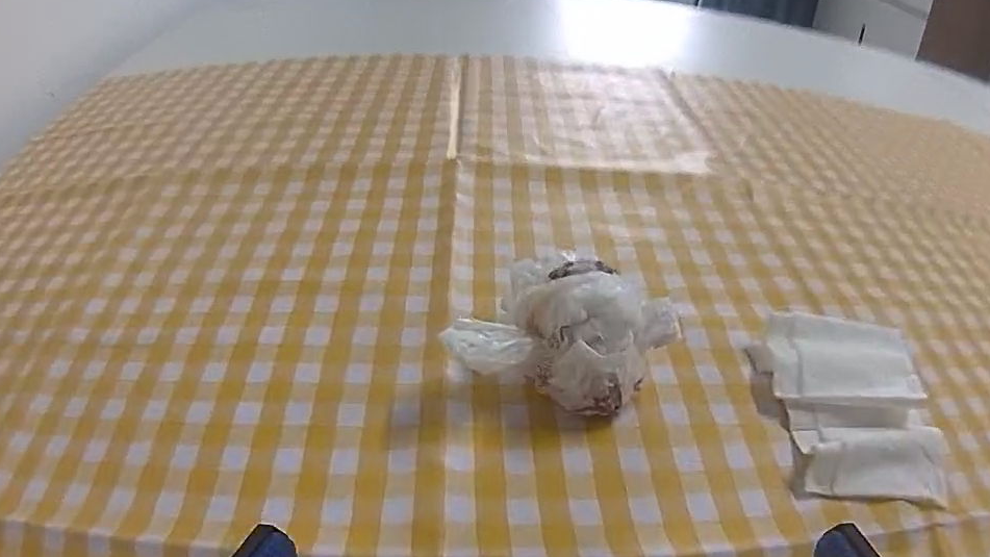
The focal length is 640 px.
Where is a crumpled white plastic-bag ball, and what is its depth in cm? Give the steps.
Location: (582, 342)
Endpoints: (531, 386), (600, 260)
Size in pixels = √((600 - 531)² + (386 - 260)²) = 144 px
Physical size ≈ 5.4 cm
Depth = focal length · physical size / size in pixels = 640 · 5.4 / 144 = 24.0 cm
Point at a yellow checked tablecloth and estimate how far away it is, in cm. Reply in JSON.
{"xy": [233, 347], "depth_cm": 25.4}
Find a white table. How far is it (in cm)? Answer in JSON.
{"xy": [650, 19], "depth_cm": 77.2}
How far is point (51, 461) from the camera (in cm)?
19.6
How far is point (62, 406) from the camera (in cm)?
21.6
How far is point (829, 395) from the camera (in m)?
0.256
